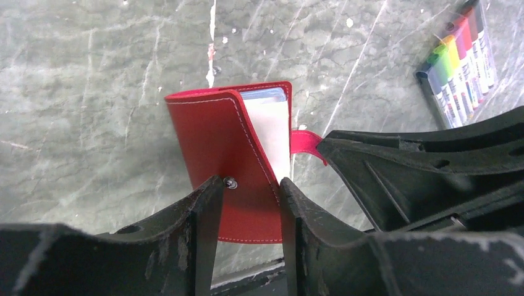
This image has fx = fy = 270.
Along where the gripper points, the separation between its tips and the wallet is 1.5cm.
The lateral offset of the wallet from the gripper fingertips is 0.6cm to the left.
